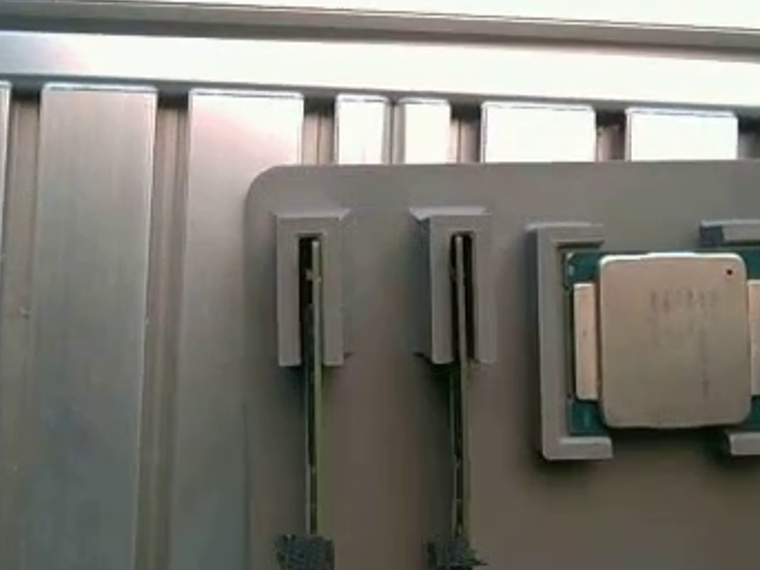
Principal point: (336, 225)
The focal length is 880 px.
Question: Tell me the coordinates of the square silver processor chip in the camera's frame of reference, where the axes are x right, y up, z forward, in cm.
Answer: [8.4, -3.2, 21.5]

